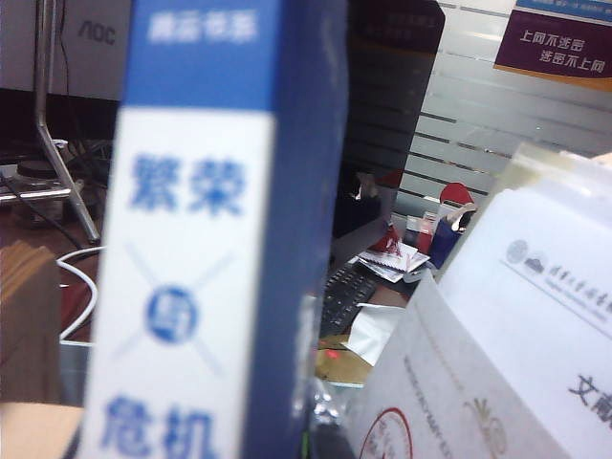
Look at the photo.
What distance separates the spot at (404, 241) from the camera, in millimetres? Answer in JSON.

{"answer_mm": 1149}

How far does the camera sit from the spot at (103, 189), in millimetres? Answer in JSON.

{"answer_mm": 884}

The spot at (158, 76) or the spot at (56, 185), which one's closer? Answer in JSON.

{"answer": "spot at (158, 76)"}

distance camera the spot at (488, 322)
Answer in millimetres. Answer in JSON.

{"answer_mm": 168}

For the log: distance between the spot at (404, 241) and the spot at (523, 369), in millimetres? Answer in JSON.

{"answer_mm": 1016}

